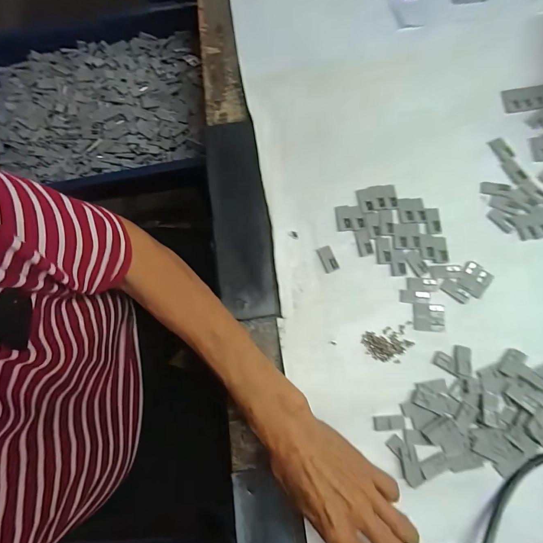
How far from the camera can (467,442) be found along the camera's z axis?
0.30m

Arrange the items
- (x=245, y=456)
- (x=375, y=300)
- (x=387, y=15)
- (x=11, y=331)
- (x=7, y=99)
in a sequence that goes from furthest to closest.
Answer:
(x=7, y=99) > (x=387, y=15) > (x=375, y=300) > (x=245, y=456) > (x=11, y=331)

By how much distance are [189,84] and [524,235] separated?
1.673ft

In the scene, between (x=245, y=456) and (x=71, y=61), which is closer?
(x=245, y=456)

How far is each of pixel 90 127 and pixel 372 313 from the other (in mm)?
504

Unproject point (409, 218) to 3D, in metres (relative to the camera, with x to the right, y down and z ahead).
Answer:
(0.144, -0.054, 0.341)

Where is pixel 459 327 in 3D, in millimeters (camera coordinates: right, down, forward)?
(185, 57, 321)

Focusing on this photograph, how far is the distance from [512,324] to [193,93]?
0.54 meters

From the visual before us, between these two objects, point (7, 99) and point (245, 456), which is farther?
point (7, 99)

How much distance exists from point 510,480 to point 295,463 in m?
0.22

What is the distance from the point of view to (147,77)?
508mm

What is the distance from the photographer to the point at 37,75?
51.1 cm

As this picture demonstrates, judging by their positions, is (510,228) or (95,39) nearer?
(510,228)

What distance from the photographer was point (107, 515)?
31.37 inches

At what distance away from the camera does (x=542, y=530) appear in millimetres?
292

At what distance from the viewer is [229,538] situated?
86.3 cm

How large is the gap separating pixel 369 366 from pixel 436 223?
0.17 metres

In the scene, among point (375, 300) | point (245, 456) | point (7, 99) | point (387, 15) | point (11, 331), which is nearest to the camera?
point (11, 331)

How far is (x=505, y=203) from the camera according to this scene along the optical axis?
0.35m

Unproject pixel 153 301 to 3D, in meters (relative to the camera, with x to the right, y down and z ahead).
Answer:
(-0.098, 0.025, 0.241)

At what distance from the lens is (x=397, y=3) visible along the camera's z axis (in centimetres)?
41.1

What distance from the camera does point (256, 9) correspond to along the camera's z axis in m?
0.41

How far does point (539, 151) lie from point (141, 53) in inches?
23.57
